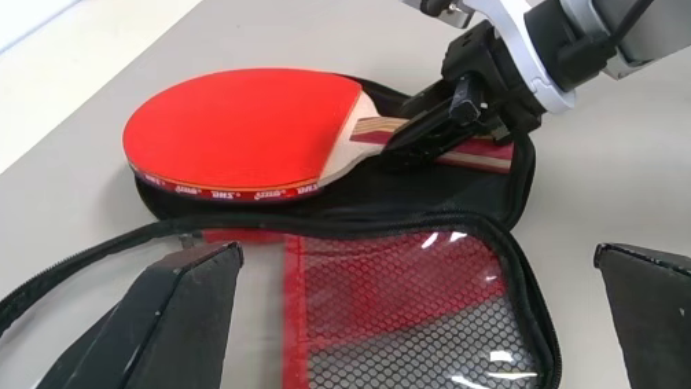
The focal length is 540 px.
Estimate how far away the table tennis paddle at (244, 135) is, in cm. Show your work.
True size ≈ 17.5 cm
Endpoints: (124, 135), (390, 135)
Size in pixels = 390 − 124 = 266 px
Distance = focal length × true size ÷ size in pixels = 540 × 17.5 ÷ 266 = 35.5 cm
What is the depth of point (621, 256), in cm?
9.6
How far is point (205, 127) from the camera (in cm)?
36.0
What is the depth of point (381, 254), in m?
0.284
